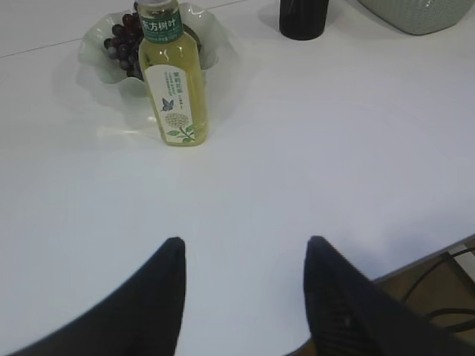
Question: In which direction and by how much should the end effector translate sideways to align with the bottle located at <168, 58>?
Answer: 77 millimeters left

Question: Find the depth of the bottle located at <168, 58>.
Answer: 383 millimeters

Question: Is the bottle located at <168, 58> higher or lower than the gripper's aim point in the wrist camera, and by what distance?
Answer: 39 millimeters up

